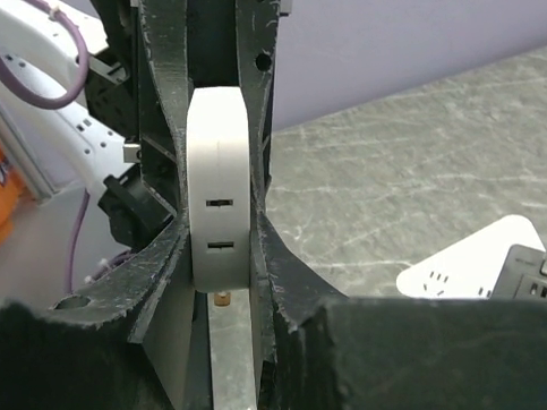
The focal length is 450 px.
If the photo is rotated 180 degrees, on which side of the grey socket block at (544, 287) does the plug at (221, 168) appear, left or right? right
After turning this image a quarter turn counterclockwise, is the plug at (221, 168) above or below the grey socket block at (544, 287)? below
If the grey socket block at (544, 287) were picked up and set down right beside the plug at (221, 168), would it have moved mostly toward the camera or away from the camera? toward the camera
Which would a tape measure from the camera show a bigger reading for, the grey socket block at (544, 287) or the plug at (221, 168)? the grey socket block
